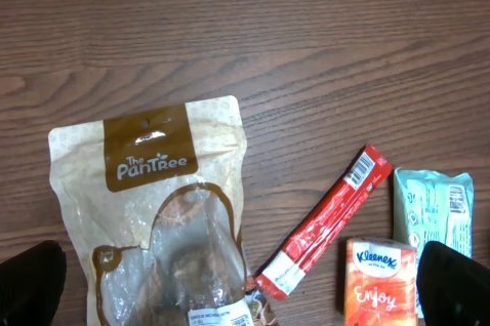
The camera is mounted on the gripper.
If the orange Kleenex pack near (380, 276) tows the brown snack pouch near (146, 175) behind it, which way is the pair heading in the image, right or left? Right.
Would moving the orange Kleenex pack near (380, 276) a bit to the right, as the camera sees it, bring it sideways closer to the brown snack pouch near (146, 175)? No.
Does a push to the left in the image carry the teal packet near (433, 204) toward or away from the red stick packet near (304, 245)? Toward.
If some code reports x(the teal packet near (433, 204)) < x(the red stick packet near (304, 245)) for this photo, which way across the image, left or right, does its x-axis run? Left.
